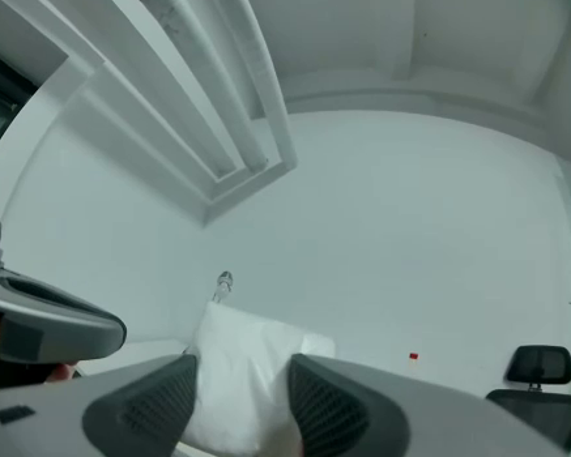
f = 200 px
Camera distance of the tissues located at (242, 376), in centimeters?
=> 9.1 centimeters
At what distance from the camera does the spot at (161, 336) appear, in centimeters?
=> 78.5 centimeters
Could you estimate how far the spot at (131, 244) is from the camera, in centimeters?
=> 67.8 centimeters
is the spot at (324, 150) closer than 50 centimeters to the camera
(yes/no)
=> no
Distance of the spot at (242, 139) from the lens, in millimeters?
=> 1022 millimeters
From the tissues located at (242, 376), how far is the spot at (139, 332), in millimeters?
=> 945 millimeters
